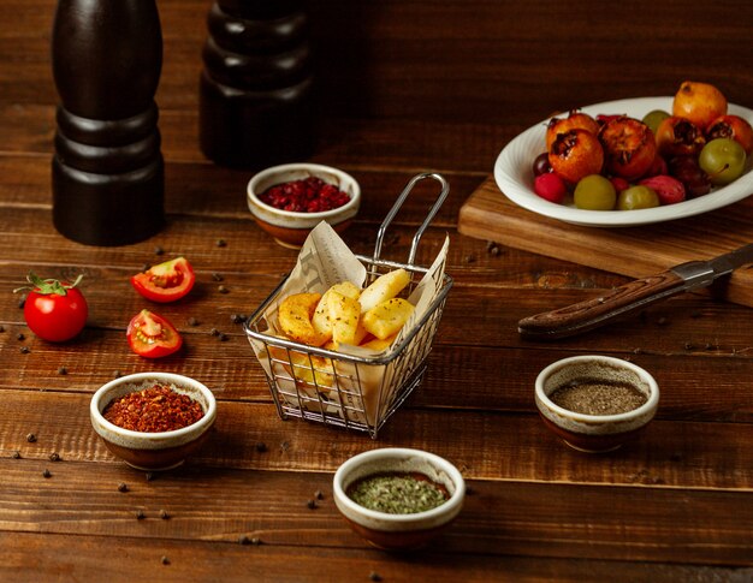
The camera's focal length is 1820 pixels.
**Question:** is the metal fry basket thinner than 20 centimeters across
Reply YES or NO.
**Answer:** YES.

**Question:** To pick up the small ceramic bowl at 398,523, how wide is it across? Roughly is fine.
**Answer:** Roughly 7 centimeters.

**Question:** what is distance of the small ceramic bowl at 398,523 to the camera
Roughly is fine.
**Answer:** Roughly 96 centimeters.

